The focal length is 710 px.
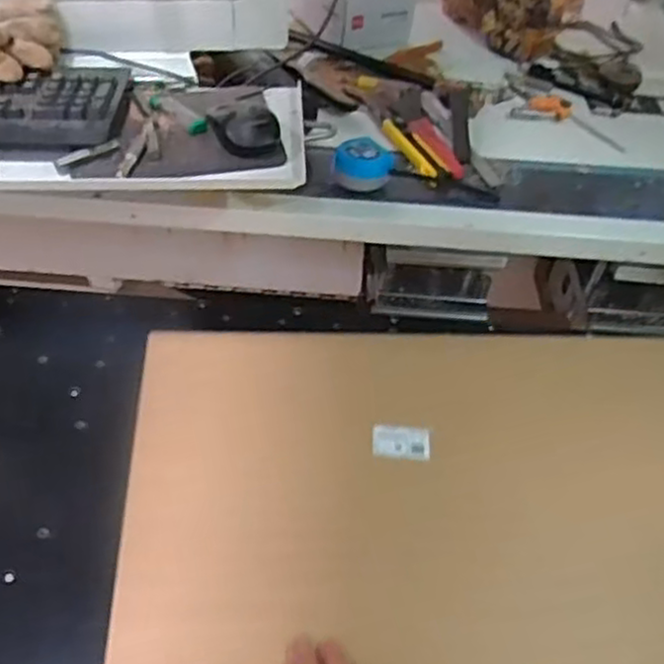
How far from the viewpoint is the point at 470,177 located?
3.029ft

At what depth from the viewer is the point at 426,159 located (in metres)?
0.914

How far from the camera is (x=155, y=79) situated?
0.836 meters

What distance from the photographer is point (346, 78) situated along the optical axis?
1.056 meters

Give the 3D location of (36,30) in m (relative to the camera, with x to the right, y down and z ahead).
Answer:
(-0.325, -0.324, 0.795)

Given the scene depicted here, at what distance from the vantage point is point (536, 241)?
86.0cm

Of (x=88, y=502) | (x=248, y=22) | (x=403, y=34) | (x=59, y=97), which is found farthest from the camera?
(x=403, y=34)

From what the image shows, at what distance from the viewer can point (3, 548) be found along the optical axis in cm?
63.2

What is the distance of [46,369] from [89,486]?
0.182 metres

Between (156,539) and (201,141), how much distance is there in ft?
1.341

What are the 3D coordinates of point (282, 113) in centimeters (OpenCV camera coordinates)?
(-5.9, -23.4, 81.5)

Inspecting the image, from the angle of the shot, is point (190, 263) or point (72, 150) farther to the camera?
point (190, 263)

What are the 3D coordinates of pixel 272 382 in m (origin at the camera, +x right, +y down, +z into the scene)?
(-0.070, 0.059, 0.798)

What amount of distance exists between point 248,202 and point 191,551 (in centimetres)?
41.2

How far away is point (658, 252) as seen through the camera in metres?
0.861

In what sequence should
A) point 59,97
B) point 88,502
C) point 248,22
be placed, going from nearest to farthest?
point 88,502
point 59,97
point 248,22

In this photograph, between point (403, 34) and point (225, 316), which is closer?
point (225, 316)

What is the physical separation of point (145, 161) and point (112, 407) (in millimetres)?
263

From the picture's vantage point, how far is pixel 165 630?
56.9cm

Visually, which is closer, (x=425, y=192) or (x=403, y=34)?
(x=425, y=192)

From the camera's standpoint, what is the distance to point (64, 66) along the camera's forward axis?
0.828m

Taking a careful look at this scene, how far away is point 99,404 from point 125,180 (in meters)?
0.244

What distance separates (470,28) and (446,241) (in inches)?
19.24
